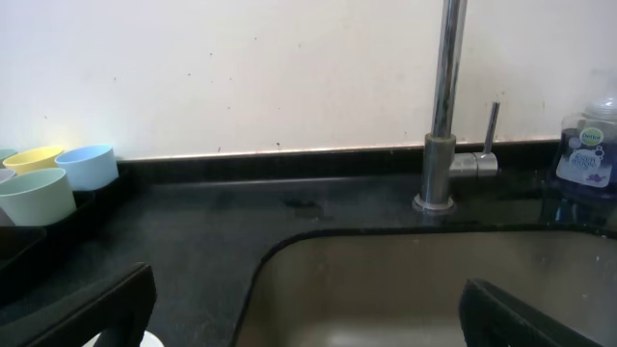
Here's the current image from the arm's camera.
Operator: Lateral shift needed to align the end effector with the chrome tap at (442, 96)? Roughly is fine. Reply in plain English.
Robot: Maybe 5 in to the right.
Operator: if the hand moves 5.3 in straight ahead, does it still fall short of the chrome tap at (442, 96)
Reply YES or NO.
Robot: YES
